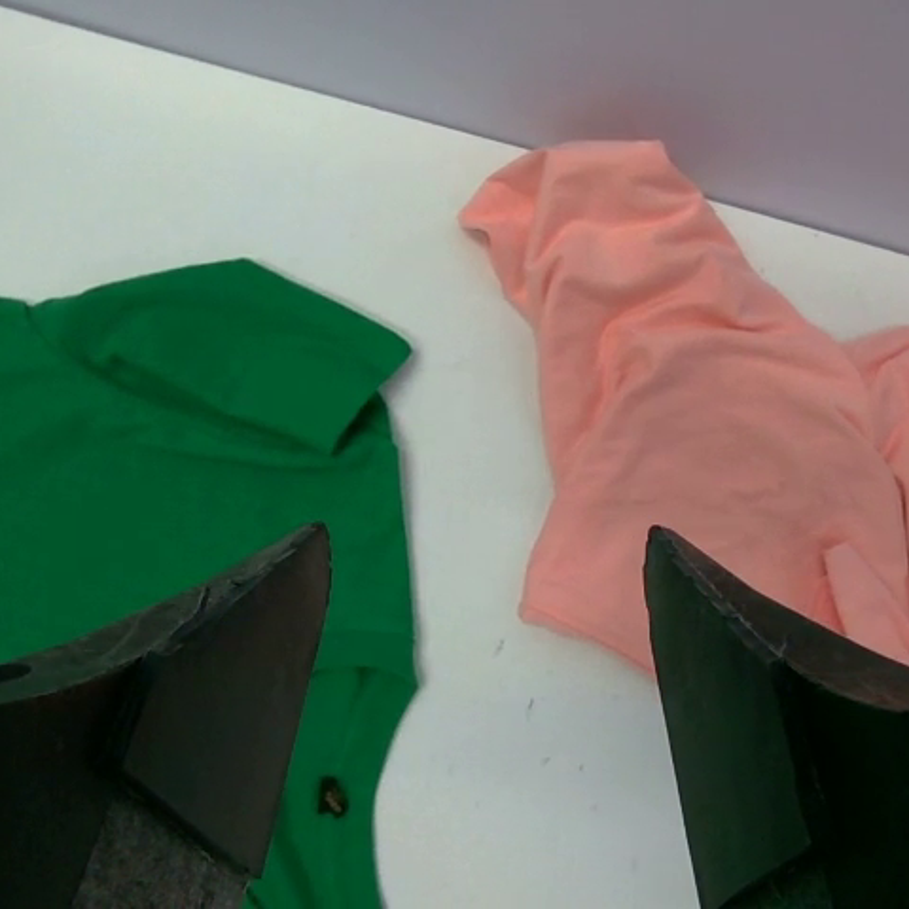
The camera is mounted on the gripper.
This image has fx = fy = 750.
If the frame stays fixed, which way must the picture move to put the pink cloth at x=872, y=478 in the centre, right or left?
left
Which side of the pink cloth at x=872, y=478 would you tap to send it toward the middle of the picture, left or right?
right
